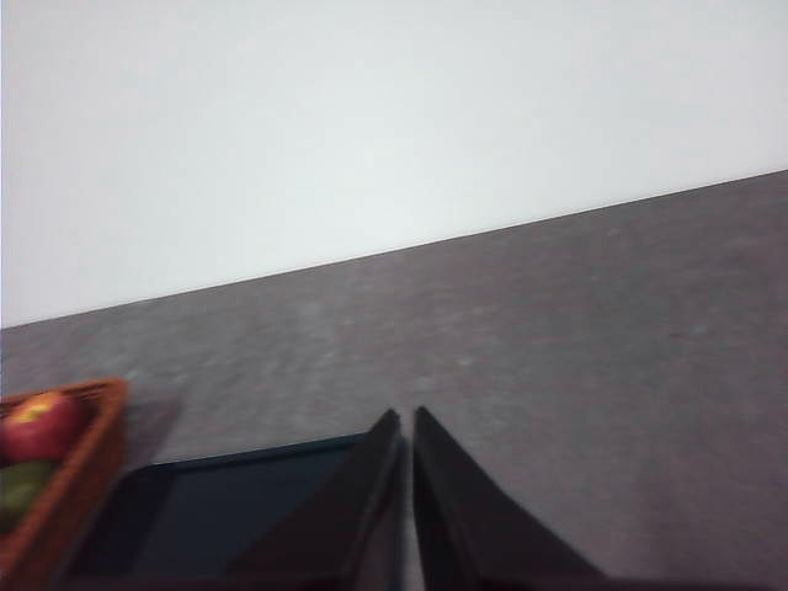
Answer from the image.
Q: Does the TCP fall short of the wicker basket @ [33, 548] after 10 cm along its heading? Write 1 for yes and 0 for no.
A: 1
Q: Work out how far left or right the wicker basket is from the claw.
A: left by 27.5 cm
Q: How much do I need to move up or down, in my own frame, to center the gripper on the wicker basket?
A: down by 25.3 cm
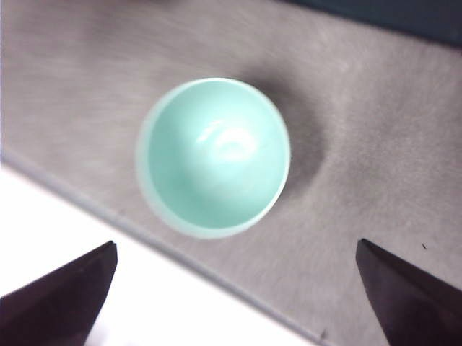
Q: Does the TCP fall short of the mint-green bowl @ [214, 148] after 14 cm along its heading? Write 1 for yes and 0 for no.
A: 1
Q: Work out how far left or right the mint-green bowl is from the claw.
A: left by 2.2 cm
